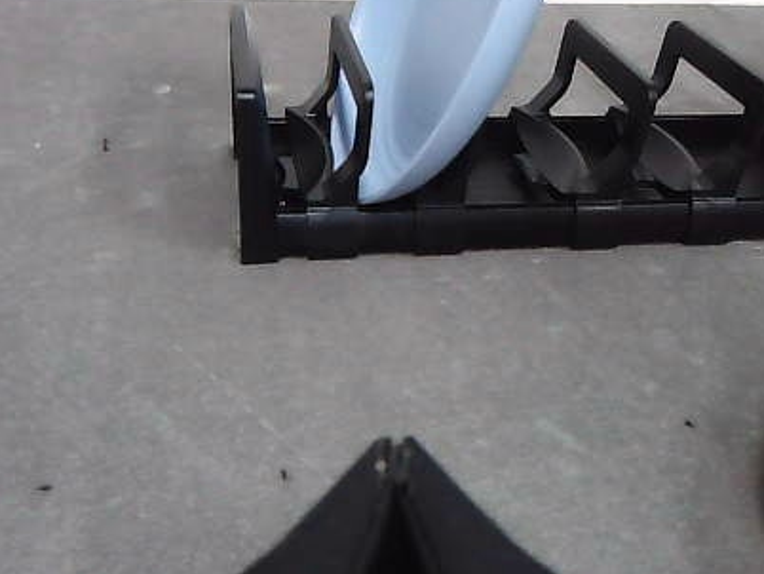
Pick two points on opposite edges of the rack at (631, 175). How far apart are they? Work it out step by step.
Actual size ≈ 9.9 cm
Edges: (605, 43), (613, 246)
Size in the image = √((613 − 605)² + (246 − 43)²) = 203 px
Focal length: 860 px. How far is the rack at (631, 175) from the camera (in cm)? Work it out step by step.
Depth = focal length × actual size / size in the image = 860 × 9.9 / 203 = 41.9 cm
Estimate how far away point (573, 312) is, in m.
0.362
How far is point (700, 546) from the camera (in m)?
0.266
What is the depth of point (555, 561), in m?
0.257
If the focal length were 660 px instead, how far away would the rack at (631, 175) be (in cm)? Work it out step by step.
Depth = focal length × actual size / size in the image = 660 × 9.9 / 203 = 32.2 cm
